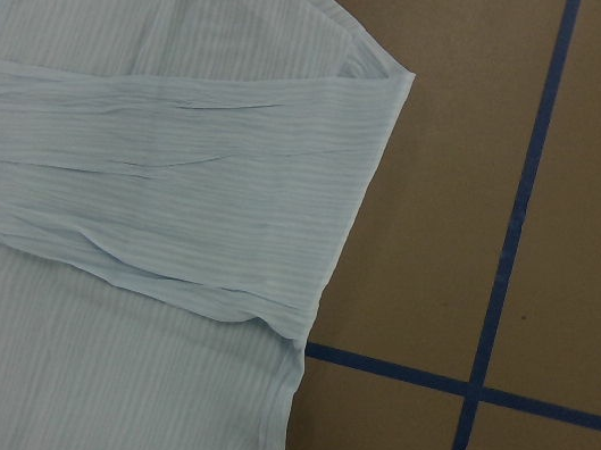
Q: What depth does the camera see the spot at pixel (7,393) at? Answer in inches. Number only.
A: 13.3
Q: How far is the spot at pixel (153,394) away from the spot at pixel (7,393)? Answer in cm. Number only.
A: 9.3
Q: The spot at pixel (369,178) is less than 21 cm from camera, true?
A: No
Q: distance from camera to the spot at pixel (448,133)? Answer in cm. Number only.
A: 36.2
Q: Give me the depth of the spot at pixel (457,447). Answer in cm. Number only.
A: 35.0
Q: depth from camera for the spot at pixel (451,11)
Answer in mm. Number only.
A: 367
